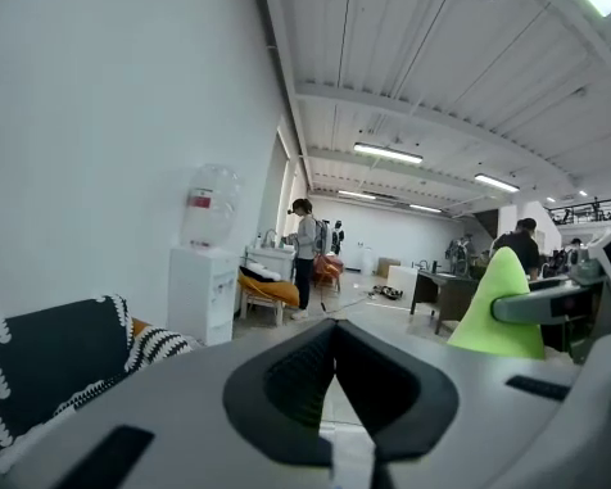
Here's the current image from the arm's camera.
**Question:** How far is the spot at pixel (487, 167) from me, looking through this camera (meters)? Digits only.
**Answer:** 2.62

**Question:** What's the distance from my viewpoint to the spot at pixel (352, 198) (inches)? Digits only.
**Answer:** 182

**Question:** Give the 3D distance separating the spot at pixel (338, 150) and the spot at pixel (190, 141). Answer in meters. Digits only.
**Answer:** 3.40

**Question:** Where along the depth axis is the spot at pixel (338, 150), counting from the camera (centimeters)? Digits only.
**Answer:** 373

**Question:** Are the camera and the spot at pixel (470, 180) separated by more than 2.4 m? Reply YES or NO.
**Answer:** YES

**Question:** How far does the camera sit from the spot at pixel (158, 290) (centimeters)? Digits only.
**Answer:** 91

